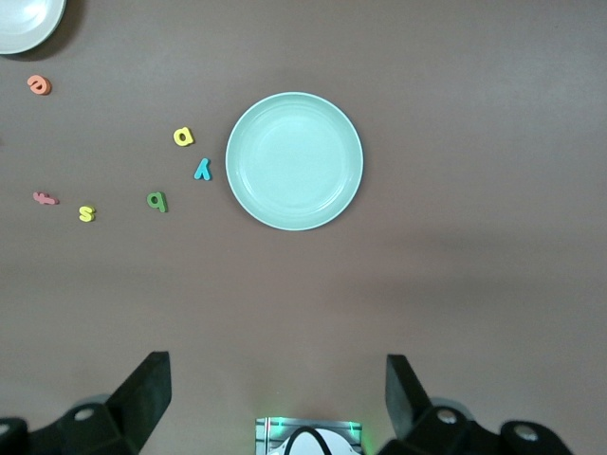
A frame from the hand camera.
Is the green plate near (295, 161) less than 80 cm from the camera? Return a boolean.
true
Measure the green plate near (295, 161) to point (407, 148), straight line.
approx. 16.8 cm
Tell me the distance between the camera and point (447, 25).
approx. 50.5 cm
Camera-to-point (407, 148) range?
approx. 54.8 cm
